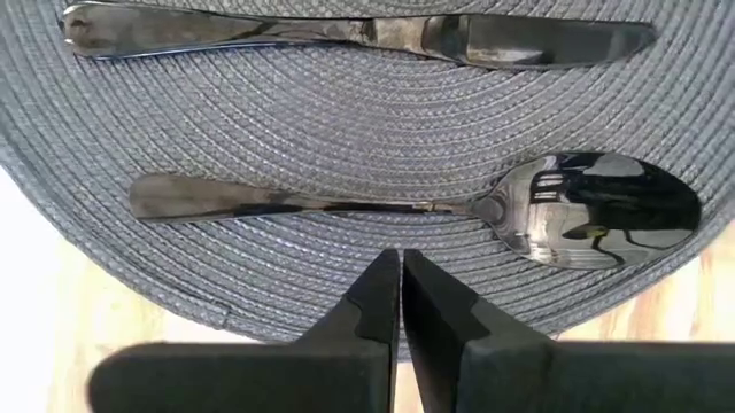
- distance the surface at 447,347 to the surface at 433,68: 109 mm
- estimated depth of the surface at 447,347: 65 mm
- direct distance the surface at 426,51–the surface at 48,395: 196 mm
